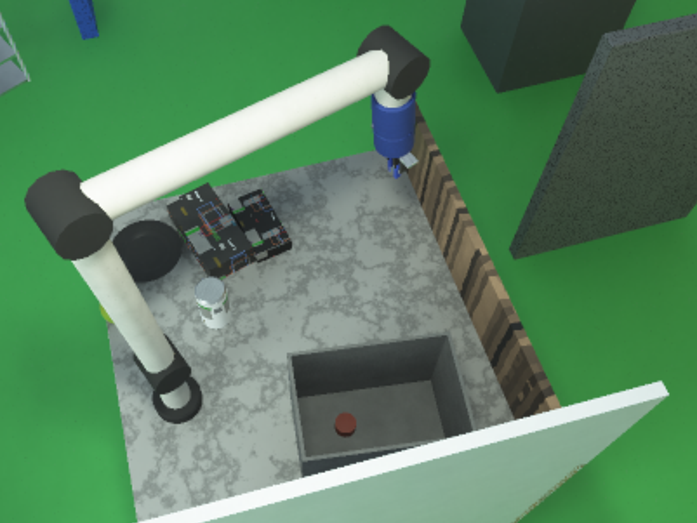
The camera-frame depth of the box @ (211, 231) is 162 cm.
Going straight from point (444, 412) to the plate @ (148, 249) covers 76 cm.
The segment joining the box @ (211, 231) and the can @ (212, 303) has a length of 22 cm.
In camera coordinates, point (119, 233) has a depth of 166 cm.
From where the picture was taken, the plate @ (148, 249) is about 165 cm away.
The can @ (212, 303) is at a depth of 146 cm.
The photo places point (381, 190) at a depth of 177 cm.
